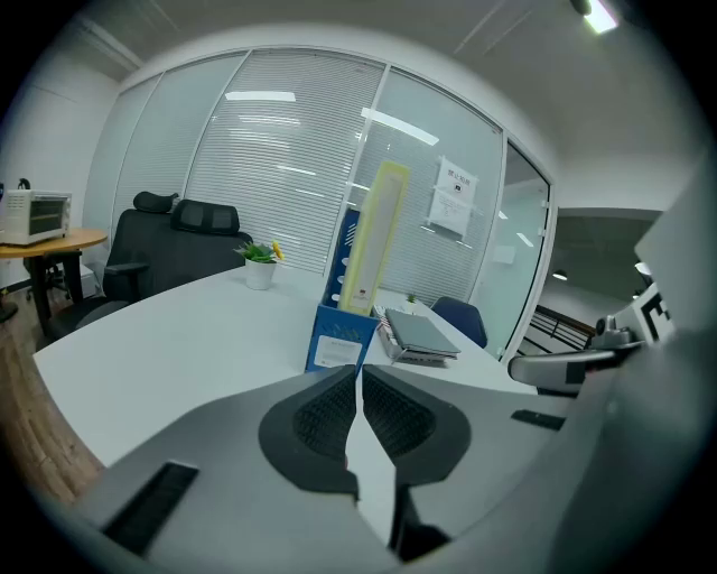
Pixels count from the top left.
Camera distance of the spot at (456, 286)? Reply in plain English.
The spot at (456, 286) appears at a camera distance of 111.9 centimetres.
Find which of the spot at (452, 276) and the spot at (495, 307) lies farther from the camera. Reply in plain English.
Looking at the spot at (452, 276) and the spot at (495, 307), the one further back is the spot at (495, 307).
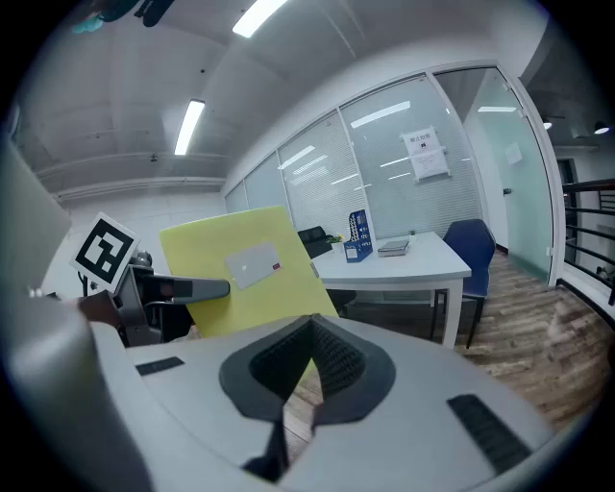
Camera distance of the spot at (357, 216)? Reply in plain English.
The spot at (357, 216) appears at a camera distance of 96.1 centimetres.
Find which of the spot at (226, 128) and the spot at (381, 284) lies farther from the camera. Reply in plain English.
Looking at the spot at (226, 128) and the spot at (381, 284), the one further back is the spot at (226, 128).
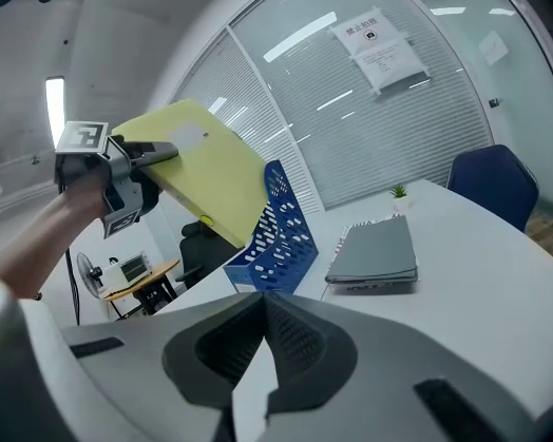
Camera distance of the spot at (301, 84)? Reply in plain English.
The spot at (301, 84) appears at a camera distance of 73.8 centimetres.
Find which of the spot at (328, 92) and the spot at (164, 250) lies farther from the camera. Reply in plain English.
Looking at the spot at (328, 92) and the spot at (164, 250), the one further back is the spot at (164, 250).
